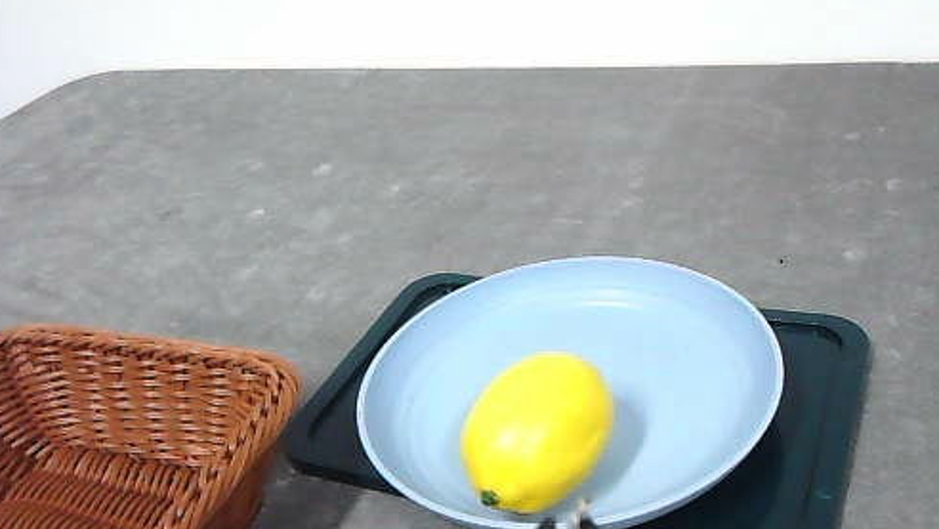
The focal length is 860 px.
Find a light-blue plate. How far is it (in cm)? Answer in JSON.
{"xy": [686, 348], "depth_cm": 43.2}
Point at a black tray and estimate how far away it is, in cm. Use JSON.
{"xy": [800, 472], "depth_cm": 37.1}
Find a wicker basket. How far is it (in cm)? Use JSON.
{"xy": [75, 491], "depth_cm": 41.7}
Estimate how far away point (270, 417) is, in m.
0.359
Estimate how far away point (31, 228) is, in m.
0.677
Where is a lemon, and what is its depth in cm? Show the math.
Location: (537, 430)
Edges: (478, 489), (597, 370)
Apparent size = sqrt((597 - 478)^2 + (489 - 370)^2) = 168 px
True size ≈ 7.2 cm
Depth = focal length * true size / apparent size = 860 * 7.2 / 168 = 36.9 cm
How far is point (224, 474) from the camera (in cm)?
33.3
